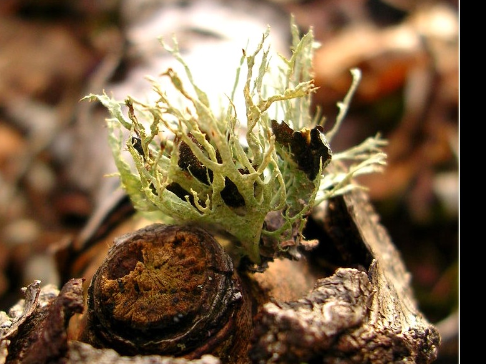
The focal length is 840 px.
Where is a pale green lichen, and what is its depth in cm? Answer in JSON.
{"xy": [237, 153], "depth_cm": 10.0}
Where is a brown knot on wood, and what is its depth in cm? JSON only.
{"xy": [162, 294], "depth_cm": 10.0}
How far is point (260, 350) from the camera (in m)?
0.09
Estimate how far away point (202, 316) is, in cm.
9.9
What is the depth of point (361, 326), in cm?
9.4
